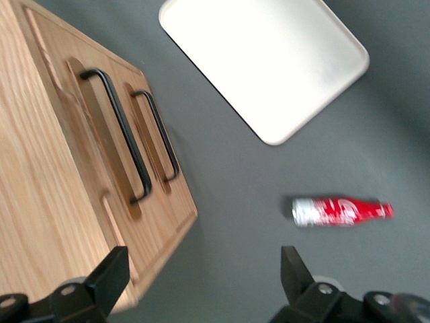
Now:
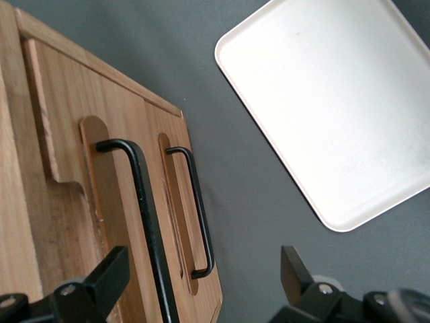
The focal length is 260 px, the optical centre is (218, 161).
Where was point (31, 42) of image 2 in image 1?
[29, 10]
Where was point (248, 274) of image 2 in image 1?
[214, 191]
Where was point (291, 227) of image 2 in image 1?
[240, 148]
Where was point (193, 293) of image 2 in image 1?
[168, 193]
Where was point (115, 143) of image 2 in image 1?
[91, 72]
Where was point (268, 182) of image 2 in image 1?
[217, 117]
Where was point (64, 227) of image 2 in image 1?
[70, 114]
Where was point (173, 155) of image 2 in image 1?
[137, 98]
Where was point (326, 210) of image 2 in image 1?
[263, 130]
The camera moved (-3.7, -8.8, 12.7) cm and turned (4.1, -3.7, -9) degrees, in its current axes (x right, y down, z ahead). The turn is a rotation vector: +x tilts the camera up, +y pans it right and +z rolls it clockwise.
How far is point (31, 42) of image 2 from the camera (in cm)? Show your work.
Match in image 1: (29, 10)
Lens distortion: small
Corrected for the turn = (29, 10) rotated by (-4.1, 3.7, 9) degrees = (82, 15)
Disparity in x = 82 − 31 = 51 px
Pixels from centre = 82 − 218 = -136 px
Depth = (focal length × move right − pixels from centre × move ahead) / disparity = (260 × (-3.7) − (-136) × 12.7) / 51 = (-962 − (-1727.2)) / 51 = 765.2 / 51 = 15.0 cm
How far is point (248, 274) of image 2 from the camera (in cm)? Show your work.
Match in image 1: (214, 191)
Lens distortion: small
Corrected for the turn = (214, 191) rotated by (-4.1, 3.7, 9) degrees = (225, 210)
Disparity in y = 210 − 274 = -64 px
Pixels from centre = 210 − 161 = 49 px
Depth = (focal length × move down − pixels from centre × move ahead) / disparity = (260 × (-8.8) − 49 × 12.7) / (-64) = (-2288 − 622.3) / (-64) = -2910.3 / (-64) = 45.5 cm
